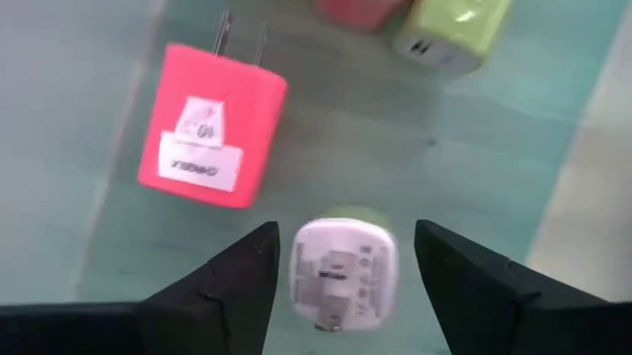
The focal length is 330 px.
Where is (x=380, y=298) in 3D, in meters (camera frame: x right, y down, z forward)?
(0.018, 0.035, 0.092)

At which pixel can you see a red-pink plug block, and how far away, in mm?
[212, 127], 85 mm

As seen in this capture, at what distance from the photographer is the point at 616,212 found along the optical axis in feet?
0.425

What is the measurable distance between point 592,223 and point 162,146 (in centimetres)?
16.2

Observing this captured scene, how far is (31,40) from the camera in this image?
108mm

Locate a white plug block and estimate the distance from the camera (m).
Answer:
(341, 273), 0.092 m

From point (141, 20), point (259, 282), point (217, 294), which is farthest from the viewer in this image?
point (141, 20)

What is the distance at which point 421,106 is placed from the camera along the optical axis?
0.120 meters

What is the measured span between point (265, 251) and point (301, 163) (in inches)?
1.65

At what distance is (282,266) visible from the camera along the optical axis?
122 millimetres

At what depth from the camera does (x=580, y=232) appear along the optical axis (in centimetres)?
13.0

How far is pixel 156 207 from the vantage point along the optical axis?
4.57 inches

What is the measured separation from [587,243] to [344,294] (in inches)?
4.38

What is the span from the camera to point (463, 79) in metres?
0.120

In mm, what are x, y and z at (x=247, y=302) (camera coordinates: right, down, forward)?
(-15, 28, 72)

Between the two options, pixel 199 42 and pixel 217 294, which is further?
pixel 199 42

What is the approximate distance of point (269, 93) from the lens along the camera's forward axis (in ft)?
0.280

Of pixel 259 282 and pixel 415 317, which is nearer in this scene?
pixel 259 282

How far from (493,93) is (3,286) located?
0.191m
